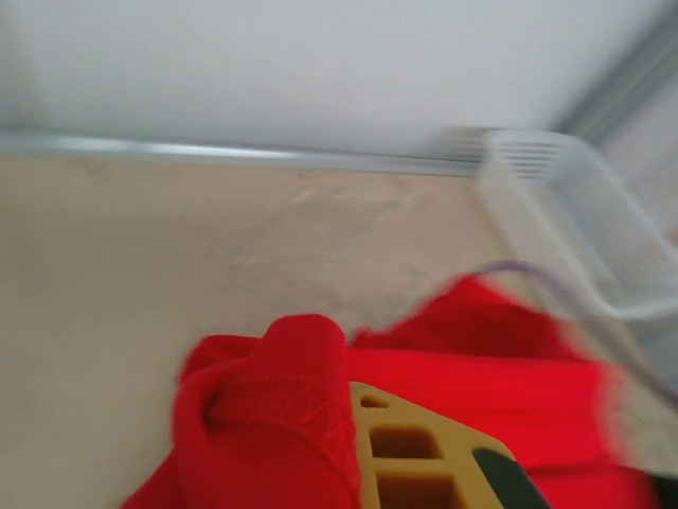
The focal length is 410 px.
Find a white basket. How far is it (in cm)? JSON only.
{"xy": [568, 217], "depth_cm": 78.9}
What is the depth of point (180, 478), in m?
0.058
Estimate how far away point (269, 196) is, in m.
0.586
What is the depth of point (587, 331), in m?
0.646
